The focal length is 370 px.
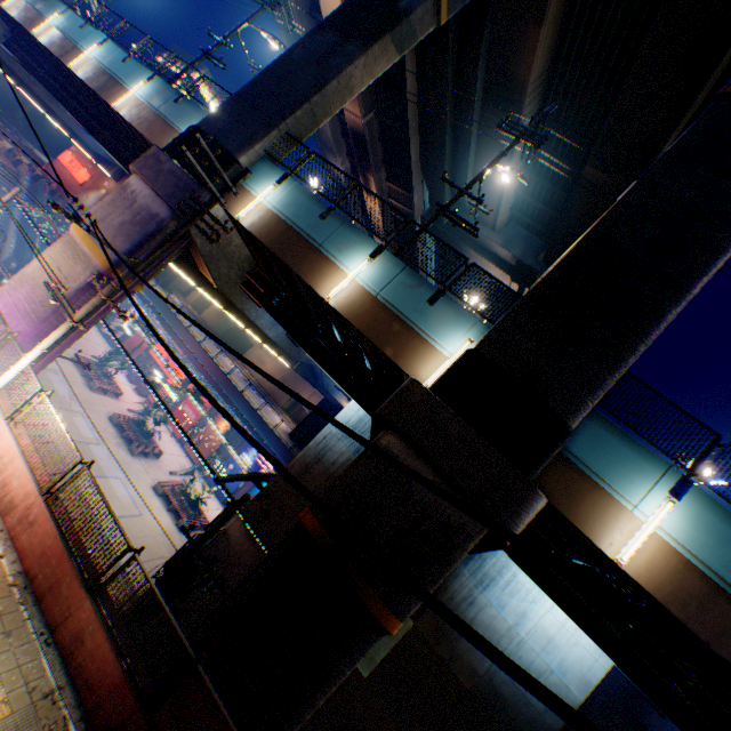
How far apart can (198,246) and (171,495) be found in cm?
1892

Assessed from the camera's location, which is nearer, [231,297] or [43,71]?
[231,297]

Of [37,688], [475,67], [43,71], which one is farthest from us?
[43,71]

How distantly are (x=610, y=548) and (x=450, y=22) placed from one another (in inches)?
865

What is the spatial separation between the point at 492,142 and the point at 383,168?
13.4 metres

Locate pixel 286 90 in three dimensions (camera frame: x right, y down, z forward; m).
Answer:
(-3.05, -10.56, 14.05)

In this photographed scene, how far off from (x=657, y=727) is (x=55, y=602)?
791 inches

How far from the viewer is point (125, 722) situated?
6684mm

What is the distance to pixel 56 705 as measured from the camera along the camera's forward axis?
6625mm

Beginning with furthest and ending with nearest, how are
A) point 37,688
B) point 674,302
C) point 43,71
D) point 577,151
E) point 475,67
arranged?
point 43,71 → point 577,151 → point 475,67 → point 674,302 → point 37,688

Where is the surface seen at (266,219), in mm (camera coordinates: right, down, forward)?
(-3529, -5201, 13055)

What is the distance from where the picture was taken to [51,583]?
776cm

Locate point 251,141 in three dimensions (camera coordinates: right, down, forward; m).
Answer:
(-4.21, -8.31, 13.54)

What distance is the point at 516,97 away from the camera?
1836 centimetres

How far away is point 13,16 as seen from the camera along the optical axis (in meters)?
21.5

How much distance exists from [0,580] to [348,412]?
45.1ft

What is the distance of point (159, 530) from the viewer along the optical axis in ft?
73.2

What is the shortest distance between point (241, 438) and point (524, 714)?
2631cm

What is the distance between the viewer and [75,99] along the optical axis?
23703 millimetres

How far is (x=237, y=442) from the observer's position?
32688 millimetres

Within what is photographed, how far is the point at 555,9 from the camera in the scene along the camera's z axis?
49.7ft

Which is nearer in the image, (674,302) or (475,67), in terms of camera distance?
(674,302)
